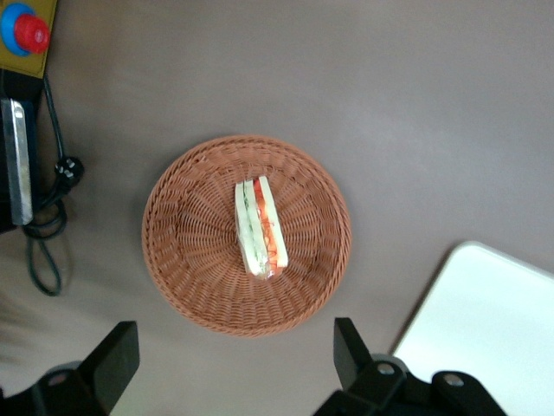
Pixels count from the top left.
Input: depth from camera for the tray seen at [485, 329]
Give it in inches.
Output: About 22.0 inches from the camera.
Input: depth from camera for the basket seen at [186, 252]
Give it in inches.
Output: About 20.3 inches from the camera.
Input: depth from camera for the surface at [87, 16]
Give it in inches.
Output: About 17.9 inches from the camera.
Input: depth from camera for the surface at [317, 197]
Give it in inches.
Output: About 19.2 inches from the camera.
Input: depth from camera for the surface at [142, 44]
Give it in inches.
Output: About 18.3 inches from the camera.
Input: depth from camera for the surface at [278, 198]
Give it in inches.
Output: About 19.7 inches from the camera.
